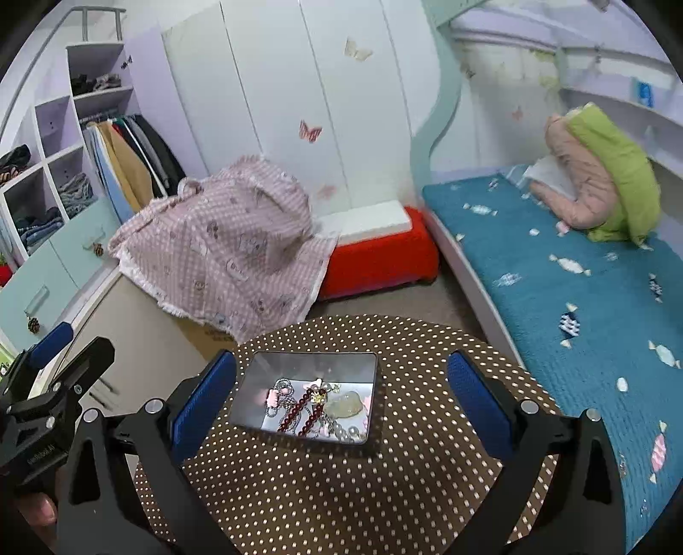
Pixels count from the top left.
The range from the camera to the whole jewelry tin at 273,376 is 0.312 metres.
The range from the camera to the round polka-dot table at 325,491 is 0.200 metres.
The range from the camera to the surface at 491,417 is 0.068 metres.
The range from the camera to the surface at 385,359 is 0.317 metres.
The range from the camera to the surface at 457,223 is 1.022 metres.
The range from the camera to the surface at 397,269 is 1.302 metres.
